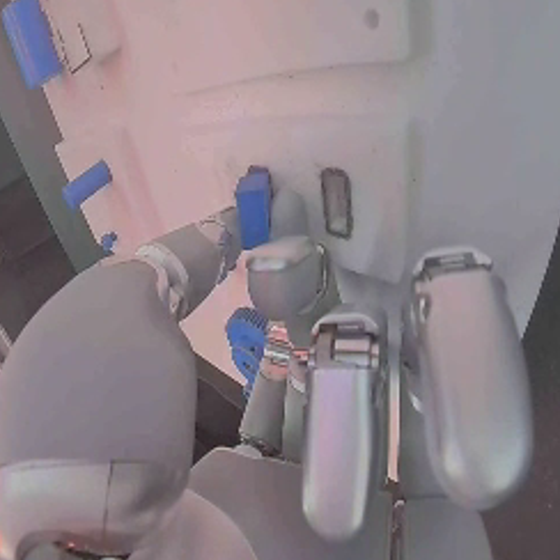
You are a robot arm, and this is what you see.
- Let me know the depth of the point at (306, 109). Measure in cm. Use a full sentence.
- The distance from the camera to the point at (306, 109) is 10.7cm.
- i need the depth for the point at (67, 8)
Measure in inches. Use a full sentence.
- The camera is separated from the point at (67, 8) by 4.9in.
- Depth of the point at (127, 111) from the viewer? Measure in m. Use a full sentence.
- From the viewpoint of this photo, the point at (127, 111) is 0.172m away.
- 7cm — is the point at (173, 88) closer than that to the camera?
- no
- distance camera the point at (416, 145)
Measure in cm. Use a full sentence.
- In this image, the depth of the point at (416, 145) is roughly 9.4cm.
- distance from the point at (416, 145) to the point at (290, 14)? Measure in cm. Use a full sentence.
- Measured in 3D, the distance from the point at (416, 145) to the point at (290, 14) is 5.2cm.
